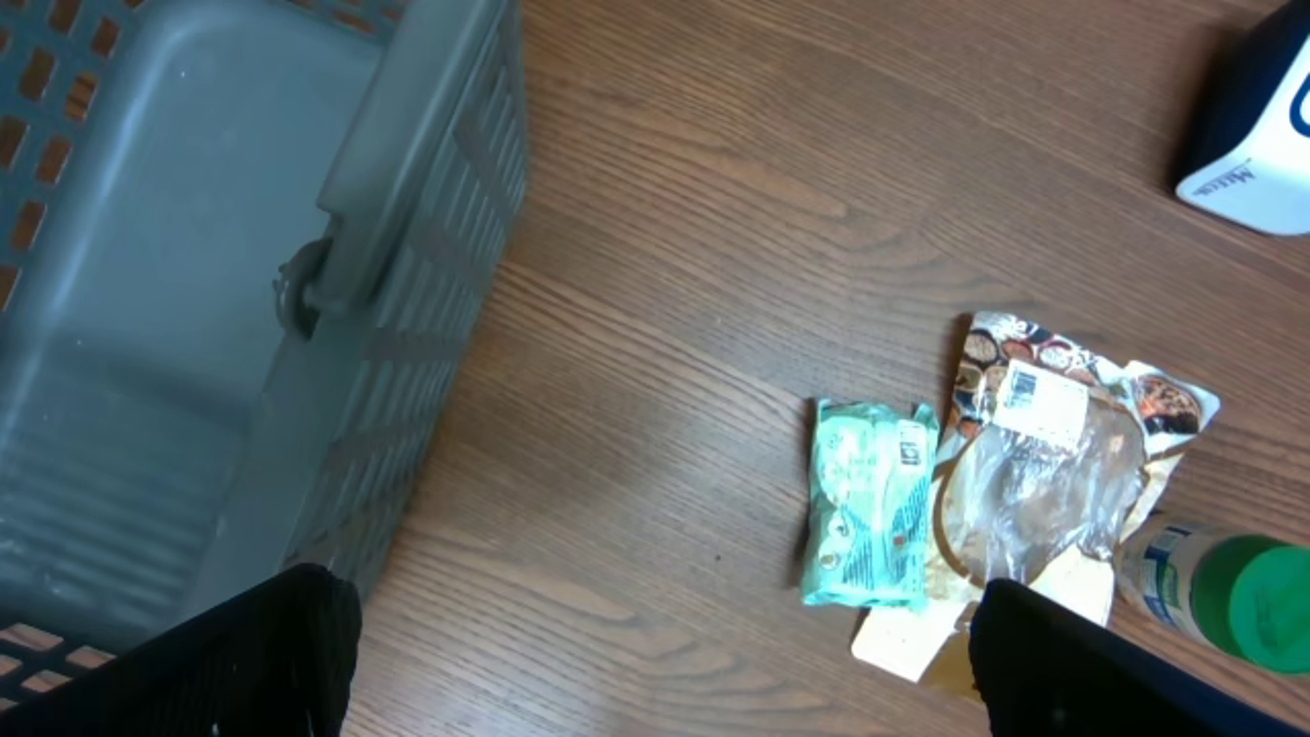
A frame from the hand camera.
Give the position of the teal packet in the camera frame (x forward, y right, z down), in metres. -> 0.389, 0.127, 0.042
